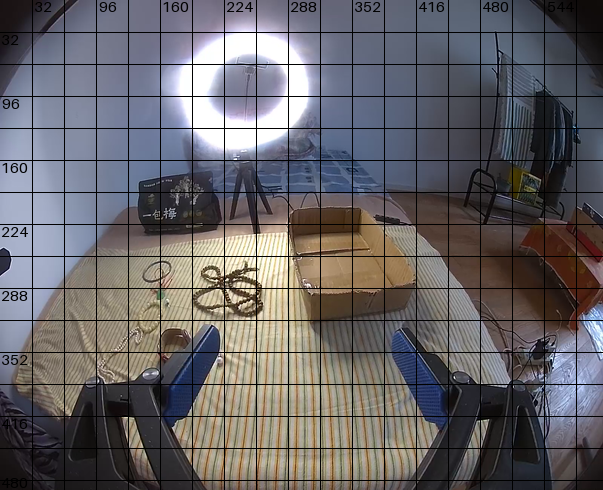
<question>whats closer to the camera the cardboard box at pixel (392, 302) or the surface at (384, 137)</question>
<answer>the cardboard box at pixel (392, 302)</answer>
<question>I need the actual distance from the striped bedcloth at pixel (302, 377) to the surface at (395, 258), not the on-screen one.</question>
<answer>24.9 centimeters</answer>
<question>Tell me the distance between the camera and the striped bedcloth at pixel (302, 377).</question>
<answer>26.2 centimeters</answer>
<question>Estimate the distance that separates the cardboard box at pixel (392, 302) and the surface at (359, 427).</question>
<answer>18.4 centimeters</answer>
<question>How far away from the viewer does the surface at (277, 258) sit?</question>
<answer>45.7 centimeters</answer>
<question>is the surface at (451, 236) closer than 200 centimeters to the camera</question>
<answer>yes</answer>
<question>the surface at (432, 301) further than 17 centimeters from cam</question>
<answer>yes</answer>
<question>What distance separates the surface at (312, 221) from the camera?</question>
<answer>50.9 centimeters</answer>
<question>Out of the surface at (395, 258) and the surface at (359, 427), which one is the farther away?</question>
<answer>the surface at (395, 258)</answer>
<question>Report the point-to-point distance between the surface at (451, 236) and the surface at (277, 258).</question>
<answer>125.3 centimeters</answer>
